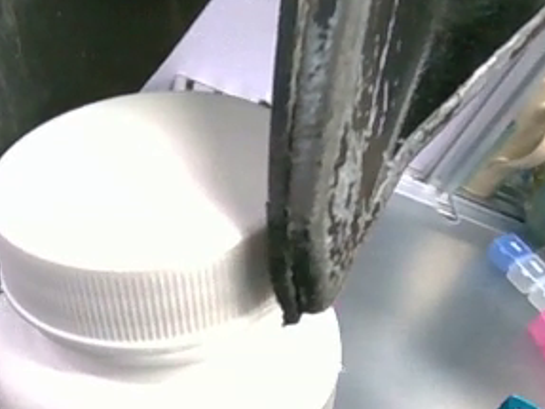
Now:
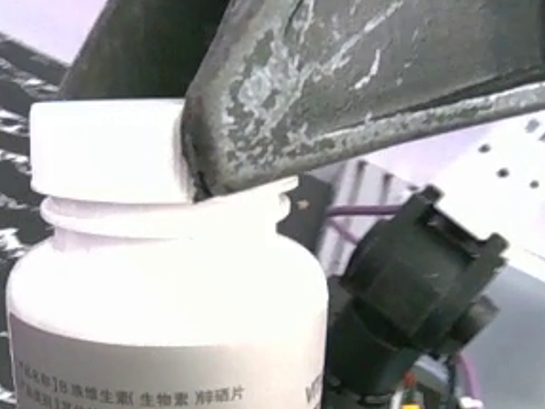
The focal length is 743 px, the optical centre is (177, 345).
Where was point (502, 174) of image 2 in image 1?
hidden
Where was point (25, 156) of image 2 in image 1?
out of view
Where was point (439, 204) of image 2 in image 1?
hidden
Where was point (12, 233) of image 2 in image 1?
out of view
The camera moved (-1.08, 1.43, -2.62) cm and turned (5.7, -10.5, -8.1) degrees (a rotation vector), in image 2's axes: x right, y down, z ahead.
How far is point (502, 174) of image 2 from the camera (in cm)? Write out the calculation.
In image 1: hidden, so can't triangulate
Depth by eye ≈ 42.2 cm
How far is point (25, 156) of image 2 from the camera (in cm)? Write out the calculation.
In image 1: out of view, so can't triangulate
Depth by eye ≈ 59.4 cm
